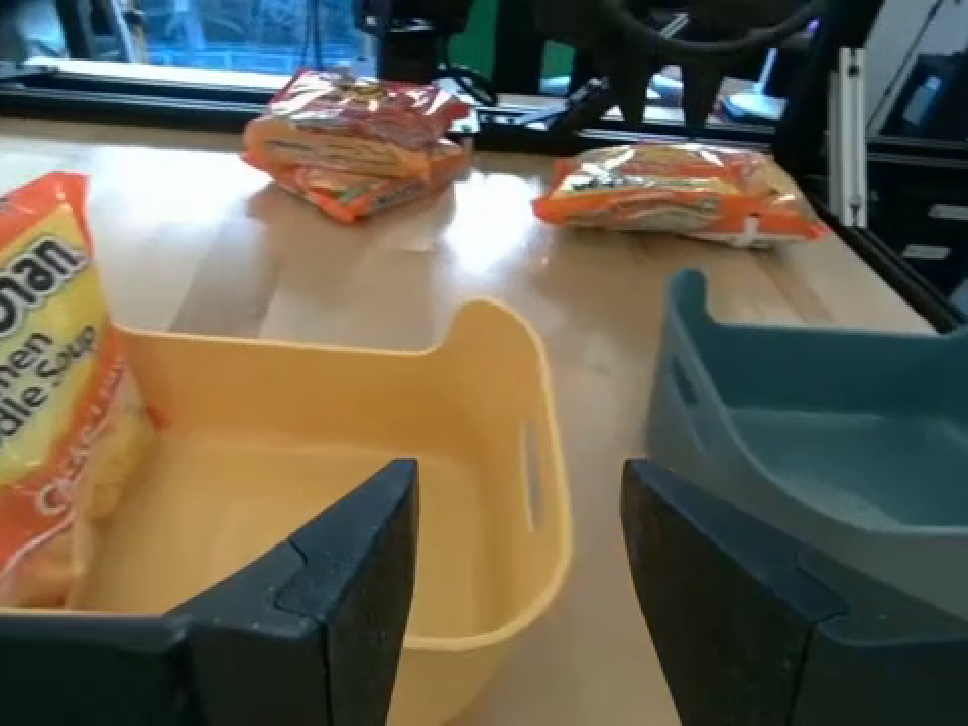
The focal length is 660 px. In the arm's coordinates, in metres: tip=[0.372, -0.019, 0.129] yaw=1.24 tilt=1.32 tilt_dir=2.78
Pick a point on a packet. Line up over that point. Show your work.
Packet: pixel (696, 190)
Where the gripper would land: (479, 661)
Error right in the picture ≈ 0.155 m
Error up in the picture ≈ 0.345 m
Picture right, in the arm's axes = (cos(yaw), sin(yaw)) = (cos(1.24), sin(1.24)) = (0.325, 0.946)
Picture up, in the arm's axes = (-sin(yaw), cos(yaw)) = (-0.946, 0.325)
Move = error right × picture right + error up × picture up = 0.155 × (0.325, 0.946) + 0.345 × (-0.946, 0.325) = (-0.276, 0.259) m
Goal = tip + move = (0.372, -0.019) + (-0.276, 0.259) = (0.096, 0.240) m
Length of the move = √((-0.276)² + 0.259²) = 0.378 m
Lined up already (within 0.02 m)? 0.378 ≥ 0.02, so no
